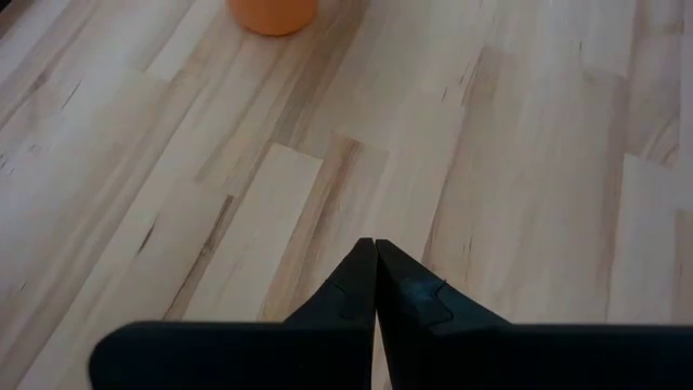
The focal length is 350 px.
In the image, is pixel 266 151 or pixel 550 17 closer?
pixel 266 151

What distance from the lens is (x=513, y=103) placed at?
0.301m

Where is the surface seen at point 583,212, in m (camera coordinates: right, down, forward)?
(0.185, 0.011, 0.274)

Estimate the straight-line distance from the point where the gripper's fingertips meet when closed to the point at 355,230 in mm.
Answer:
145

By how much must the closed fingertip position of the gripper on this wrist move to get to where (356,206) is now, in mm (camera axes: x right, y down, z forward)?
(-4, -13, 150)

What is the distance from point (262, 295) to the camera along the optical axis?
0.771ft

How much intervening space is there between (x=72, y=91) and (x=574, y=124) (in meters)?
0.411

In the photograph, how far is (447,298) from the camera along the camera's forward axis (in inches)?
2.73

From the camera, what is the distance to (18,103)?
26.3 cm

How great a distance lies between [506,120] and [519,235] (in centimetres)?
9.9

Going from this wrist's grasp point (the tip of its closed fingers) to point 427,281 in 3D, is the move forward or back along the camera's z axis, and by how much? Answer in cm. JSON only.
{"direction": "back", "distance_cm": 3.2}

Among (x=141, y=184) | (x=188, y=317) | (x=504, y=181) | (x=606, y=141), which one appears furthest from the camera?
(x=606, y=141)

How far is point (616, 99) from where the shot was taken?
0.312 metres

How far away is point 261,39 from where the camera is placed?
0.983 feet

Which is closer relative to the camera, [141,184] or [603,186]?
[141,184]

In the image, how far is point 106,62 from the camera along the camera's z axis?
0.280 metres

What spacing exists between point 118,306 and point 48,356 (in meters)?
0.046

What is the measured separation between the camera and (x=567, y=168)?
0.937ft

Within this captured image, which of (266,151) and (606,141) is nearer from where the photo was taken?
(266,151)

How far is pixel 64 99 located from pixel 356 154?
0.230 m

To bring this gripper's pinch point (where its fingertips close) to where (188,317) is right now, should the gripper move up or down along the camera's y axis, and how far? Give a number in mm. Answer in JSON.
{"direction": "down", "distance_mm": 58}

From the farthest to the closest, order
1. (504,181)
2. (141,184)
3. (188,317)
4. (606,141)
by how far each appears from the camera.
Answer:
(606,141) > (504,181) > (141,184) > (188,317)

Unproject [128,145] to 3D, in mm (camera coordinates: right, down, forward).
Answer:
(-165, -40, 260)

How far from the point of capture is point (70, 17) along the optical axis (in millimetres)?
291

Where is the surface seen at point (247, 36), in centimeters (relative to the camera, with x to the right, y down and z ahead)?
(-8.7, -13.9, 29.9)

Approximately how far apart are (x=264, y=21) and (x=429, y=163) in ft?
0.573

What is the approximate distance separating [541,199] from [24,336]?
36.8 centimetres
